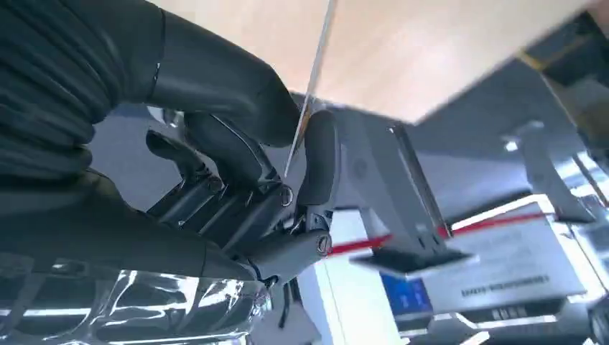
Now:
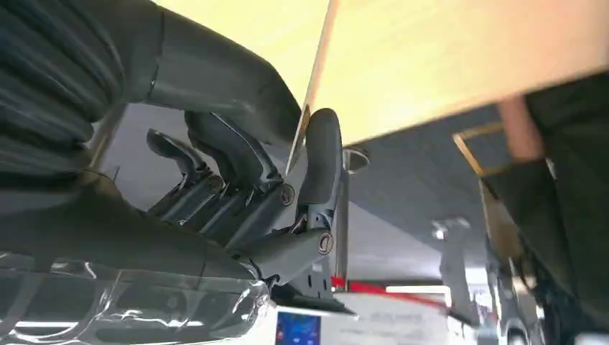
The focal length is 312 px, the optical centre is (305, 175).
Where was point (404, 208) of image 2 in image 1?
[468, 135]
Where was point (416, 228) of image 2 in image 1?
[486, 149]
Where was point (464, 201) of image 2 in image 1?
[530, 103]
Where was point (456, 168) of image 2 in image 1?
[511, 74]
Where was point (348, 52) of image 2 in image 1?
[435, 25]
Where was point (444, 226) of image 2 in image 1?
[515, 137]
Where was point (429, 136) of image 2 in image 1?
hidden
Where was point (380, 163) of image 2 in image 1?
hidden
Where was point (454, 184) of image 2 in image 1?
[514, 91]
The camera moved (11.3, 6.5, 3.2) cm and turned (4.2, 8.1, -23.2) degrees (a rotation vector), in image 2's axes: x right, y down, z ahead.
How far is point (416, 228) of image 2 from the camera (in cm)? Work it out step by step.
In image 1: (486, 149)
Lens distortion: small
Corrected for the turn = (486, 149) rotated by (-4.2, -8.1, 23.2) degrees = (424, 233)
Disparity in x = 424 - 416 = 8 px, too small to triangulate
Depth ~ 341.4 cm
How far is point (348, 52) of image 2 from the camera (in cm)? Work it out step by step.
In image 1: (435, 25)
Lens distortion: small
Corrected for the turn = (435, 25) rotated by (-4.2, -8.1, 23.2) degrees = (424, 108)
Disparity in x = 424 - 348 = 76 px
Pixels from centre = 424 - 305 = 119 px
Depth = (focal length * move right - pixels from centre * move ahead) / disparity = (312 * 11.3 - 119 * 3.2) / 76 = (3525.6 - 380.8) / 76 = 3144.8 / 76 = 41.4 cm
